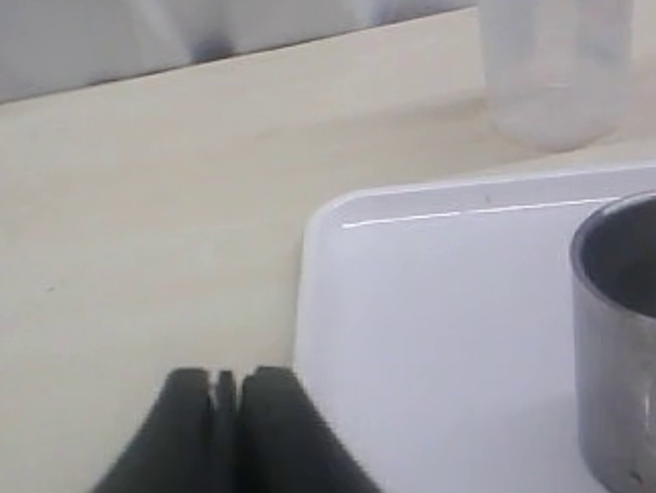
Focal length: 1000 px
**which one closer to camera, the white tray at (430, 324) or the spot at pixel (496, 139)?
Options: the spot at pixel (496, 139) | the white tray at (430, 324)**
the white tray at (430, 324)

